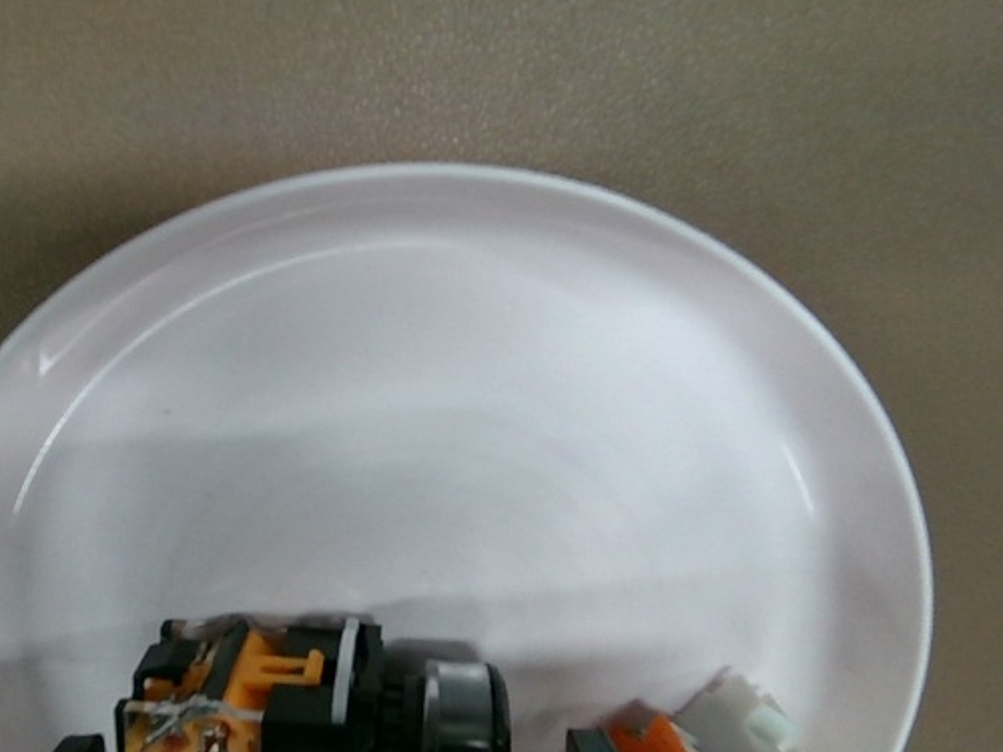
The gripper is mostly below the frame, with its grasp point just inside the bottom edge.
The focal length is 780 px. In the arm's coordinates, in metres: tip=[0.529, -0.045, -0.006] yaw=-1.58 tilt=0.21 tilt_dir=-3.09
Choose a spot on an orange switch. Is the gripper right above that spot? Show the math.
Orange switch: pixel (313, 734)
Where the gripper would land: (336, 744)
Error right in the picture ≈ -0.001 m
Error up in the picture ≈ 0.025 m
Picture right, in the arm's axes = (cos(yaw), sin(yaw)) = (cos(-1.58), sin(-1.58)) = (-0.009, -1.000)
Picture up, in the arm's axes = (-sin(yaw), cos(yaw)) = (1.000, -0.009)
Move = error right · picture right + error up · picture up = -0.001 · (-0.009, -1.000) + 0.025 · (1.000, -0.009) = (0.025, 0.001) m
New position = tip + move = (0.529, -0.045) + (0.025, 0.001) = (0.554, -0.044) m
Length of the move = √(0.025² + 0.001²) = 0.025 m
Lined up (within 0.02 m)? 0.025 ≥ 0.02, so no
